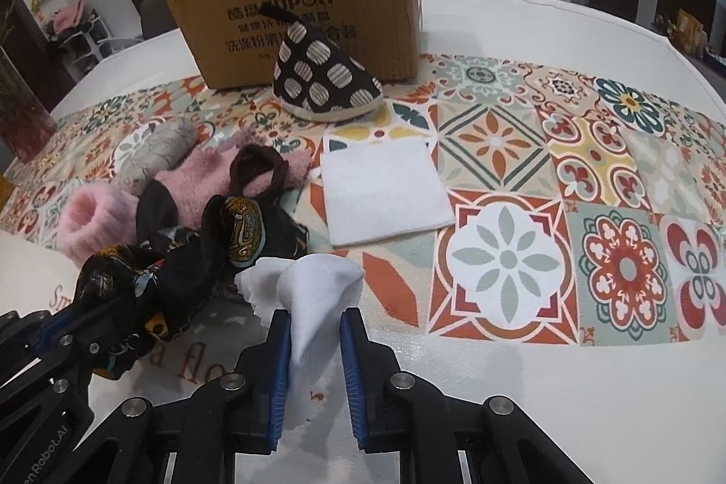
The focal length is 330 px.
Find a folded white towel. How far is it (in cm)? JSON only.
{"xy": [380, 190], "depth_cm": 20.6}
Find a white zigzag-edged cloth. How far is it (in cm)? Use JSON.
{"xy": [311, 292], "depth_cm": 10.7}
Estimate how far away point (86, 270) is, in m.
0.124
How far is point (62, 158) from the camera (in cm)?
40.1
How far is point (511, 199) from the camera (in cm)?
18.3
